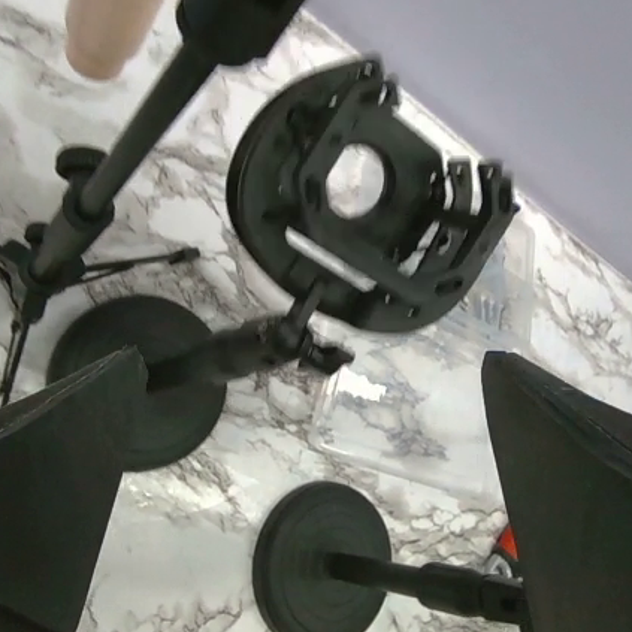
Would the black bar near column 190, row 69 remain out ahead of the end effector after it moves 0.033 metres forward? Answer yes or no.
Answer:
Yes.
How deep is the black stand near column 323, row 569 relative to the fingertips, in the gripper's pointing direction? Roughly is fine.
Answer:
Approximately 0.03 metres.
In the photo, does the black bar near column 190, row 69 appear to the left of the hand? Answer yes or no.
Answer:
Yes.
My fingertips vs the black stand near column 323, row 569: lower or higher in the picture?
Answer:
Higher.
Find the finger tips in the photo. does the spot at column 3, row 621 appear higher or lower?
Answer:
Lower.
